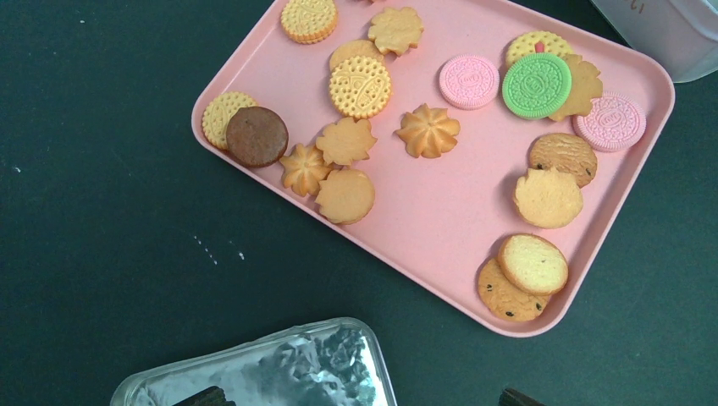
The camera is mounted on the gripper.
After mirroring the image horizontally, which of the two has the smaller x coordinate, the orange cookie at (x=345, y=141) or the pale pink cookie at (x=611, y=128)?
The pale pink cookie.
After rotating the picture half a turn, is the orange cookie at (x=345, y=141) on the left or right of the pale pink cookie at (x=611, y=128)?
Right.
